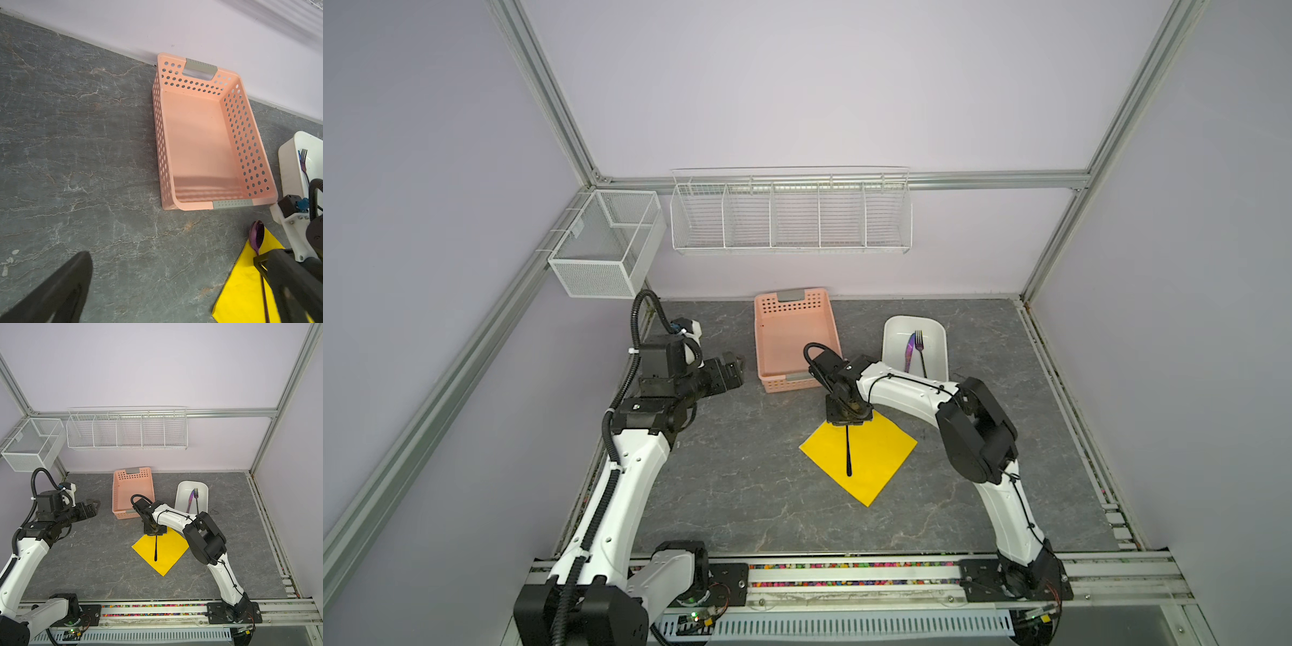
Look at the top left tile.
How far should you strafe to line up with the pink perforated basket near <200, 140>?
6.1 cm to the right

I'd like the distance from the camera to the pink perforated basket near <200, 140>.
41.9 cm

